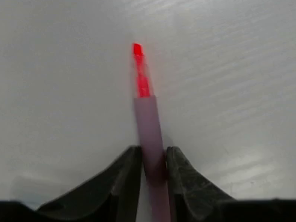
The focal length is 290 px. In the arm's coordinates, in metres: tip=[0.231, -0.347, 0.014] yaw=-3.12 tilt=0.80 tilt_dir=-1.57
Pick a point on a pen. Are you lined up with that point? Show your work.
Pen: at (147, 124)
Where the gripper would land, going straight down: (151, 151)
Gap right in the picture ≈ -0.002 m
Gap up in the picture ≈ 0.015 m
Picture right, in the arm's axes = (cos(yaw), sin(yaw)) = (cos(-3.12), sin(-3.12)) = (-1.000, -0.022)
Picture up, in the arm's axes = (-sin(yaw), cos(yaw)) = (0.022, -1.000)
Move = gap right · picture right + gap up · picture up = -0.002 · (-1.000, -0.022) + 0.015 · (0.022, -1.000) = (0.002, -0.015) m
Target = tip + move = (0.231, -0.347) + (0.002, -0.015) = (0.233, -0.362) m
Length of the move = √(0.002² + (-0.015)²) = 0.015 m
Lined up (within 0.02 m)? 0.015 < 0.02, so yes
